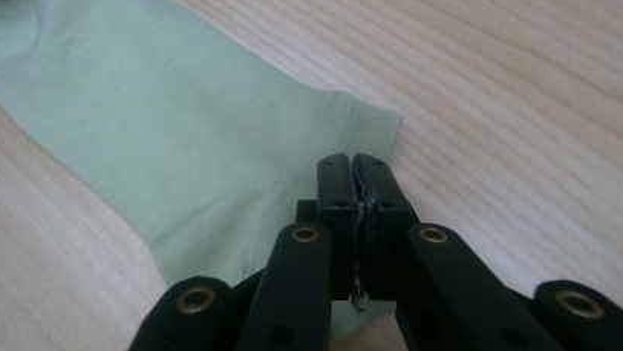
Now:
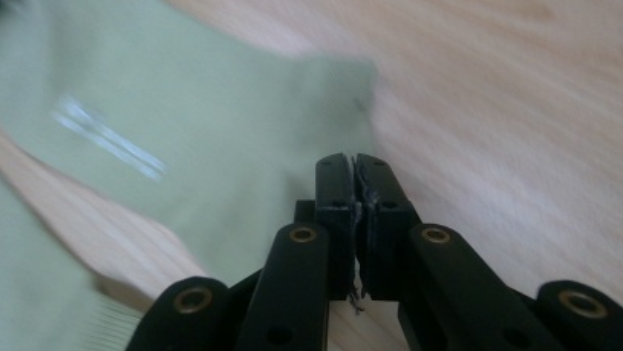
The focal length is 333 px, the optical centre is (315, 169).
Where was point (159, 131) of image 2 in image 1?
[372, 33]
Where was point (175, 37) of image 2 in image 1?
out of view
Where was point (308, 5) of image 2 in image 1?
out of view
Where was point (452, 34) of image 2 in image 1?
out of view
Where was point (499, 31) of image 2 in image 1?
out of view
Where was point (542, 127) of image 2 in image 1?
out of view
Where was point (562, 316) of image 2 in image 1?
on the gripper
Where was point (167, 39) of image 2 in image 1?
out of view
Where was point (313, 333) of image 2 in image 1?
on the gripper
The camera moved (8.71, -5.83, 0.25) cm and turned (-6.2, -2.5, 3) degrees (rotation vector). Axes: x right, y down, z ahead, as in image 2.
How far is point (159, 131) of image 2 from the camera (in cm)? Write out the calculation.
In image 1: (372, 33)
Lens distortion: small
With the camera's turn undone = (372, 33) rotated by (6.2, 2.5, -3) degrees = (382, -16)
Shift in x = 382 - 159 = 223 px
Pixels from centre = 382 - 315 = 67 px
Depth = (focal length * move right - pixels from centre * move ahead) / shift = (333 * 8.71 - 67 * 0.25) / 223 = (2900.43 - 16.75) / 223 = 2883.68 / 223 = 12.9 cm
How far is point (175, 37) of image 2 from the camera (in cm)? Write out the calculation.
In image 1: out of view, so can't triangulate
Estimated depth ~ 13.8 cm
